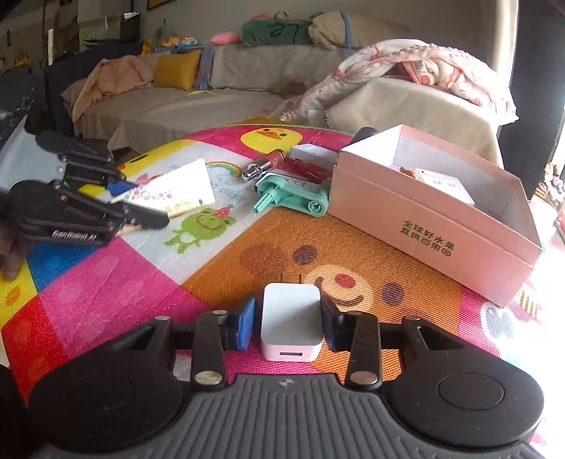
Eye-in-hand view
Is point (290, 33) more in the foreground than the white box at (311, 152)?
No
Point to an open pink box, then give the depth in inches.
(434, 215), 7in
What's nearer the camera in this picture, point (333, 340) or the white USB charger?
Point (333, 340)
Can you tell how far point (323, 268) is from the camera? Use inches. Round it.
Roughly 8in
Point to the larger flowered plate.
I can't tell, because I don't see any larger flowered plate.
